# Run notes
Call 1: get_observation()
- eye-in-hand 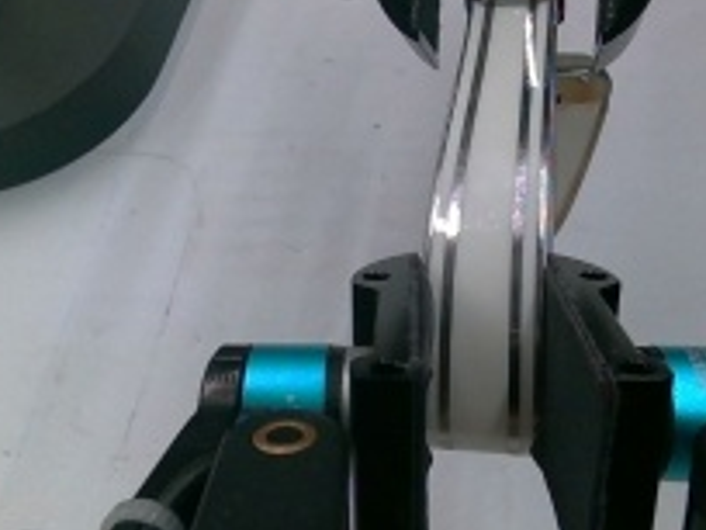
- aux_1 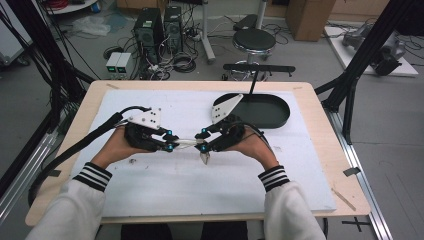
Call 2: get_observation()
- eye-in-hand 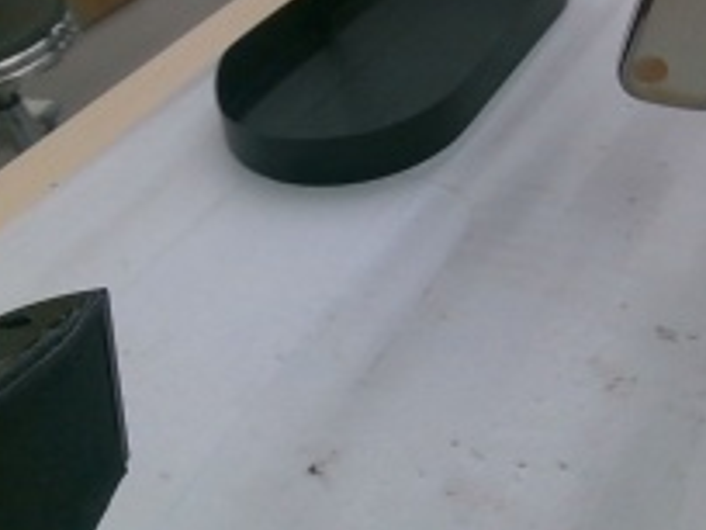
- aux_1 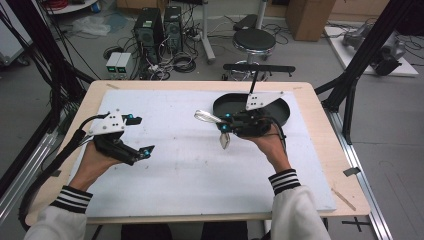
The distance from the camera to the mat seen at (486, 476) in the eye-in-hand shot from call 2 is 10.2 inches.
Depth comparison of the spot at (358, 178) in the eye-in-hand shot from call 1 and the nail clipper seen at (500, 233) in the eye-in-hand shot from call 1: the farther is the spot at (358, 178) in the eye-in-hand shot from call 1.
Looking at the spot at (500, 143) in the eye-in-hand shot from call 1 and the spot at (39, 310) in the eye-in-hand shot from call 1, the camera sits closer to the spot at (500, 143) in the eye-in-hand shot from call 1.
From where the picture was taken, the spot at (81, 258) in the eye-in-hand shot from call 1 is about 11.4 inches away.
